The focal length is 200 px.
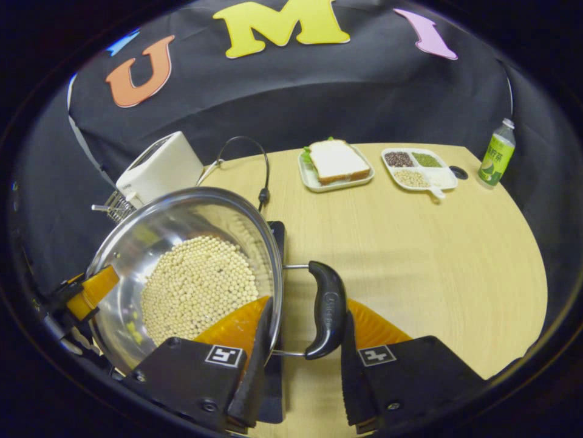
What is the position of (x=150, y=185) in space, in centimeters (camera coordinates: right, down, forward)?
(-29.0, -8.0, 31.8)

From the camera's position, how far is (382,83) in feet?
1.320

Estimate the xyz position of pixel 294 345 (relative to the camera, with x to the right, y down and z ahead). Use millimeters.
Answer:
(2, 187, 205)

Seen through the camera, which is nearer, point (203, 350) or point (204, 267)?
point (203, 350)

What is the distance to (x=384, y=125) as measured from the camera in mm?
524

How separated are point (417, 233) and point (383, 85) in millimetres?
507

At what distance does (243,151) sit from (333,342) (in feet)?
2.018

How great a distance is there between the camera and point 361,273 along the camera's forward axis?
10.23 inches

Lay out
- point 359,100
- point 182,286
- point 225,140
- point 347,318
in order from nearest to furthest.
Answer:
point 347,318
point 182,286
point 359,100
point 225,140

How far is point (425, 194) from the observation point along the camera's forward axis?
32.7cm

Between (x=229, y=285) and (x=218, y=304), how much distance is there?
2.7 centimetres

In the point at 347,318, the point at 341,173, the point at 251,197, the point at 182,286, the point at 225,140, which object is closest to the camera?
the point at 347,318

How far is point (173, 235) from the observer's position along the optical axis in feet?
0.777

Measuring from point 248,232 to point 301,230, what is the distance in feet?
0.517

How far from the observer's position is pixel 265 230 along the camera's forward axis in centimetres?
14.8

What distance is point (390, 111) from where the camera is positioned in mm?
477

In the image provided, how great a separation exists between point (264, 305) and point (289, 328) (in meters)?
0.142

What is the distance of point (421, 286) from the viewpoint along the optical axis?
8.73 inches

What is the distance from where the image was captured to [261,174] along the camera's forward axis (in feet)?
1.491

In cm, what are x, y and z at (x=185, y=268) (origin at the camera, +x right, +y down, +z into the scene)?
(-13.6, 7.1, 21.6)

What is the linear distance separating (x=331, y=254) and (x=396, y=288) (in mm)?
116

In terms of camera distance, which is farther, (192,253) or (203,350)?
(192,253)

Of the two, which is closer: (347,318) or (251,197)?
(347,318)
